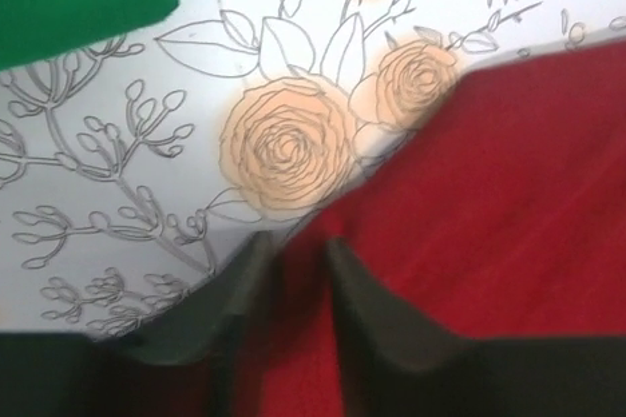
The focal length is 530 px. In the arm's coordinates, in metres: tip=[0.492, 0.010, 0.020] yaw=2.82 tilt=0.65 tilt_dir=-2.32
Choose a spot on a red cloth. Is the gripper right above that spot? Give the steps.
Red cloth: pixel (562, 202)
Going straight down, the gripper lands at: (292, 239)
Error right in the picture ≈ 0.090 m
Error up in the picture ≈ 0.005 m
Picture right, in the arm's axes = (cos(yaw), sin(yaw)) = (cos(2.82), sin(2.82)) = (-0.949, 0.316)
Picture up, in the arm's axes = (-sin(yaw), cos(yaw)) = (-0.316, -0.949)
Move = error right × picture right + error up × picture up = 0.090 × (-0.949, 0.316) + 0.005 × (-0.316, -0.949) = (-0.087, 0.024) m
Target = tip + move = (0.492, 0.010) + (-0.087, 0.024) = (0.405, 0.034) m
Distance to move = √((-0.087)² + 0.024²) = 0.090 m
Lined up (within 0.02 m)? 0.090 ≥ 0.02, so no
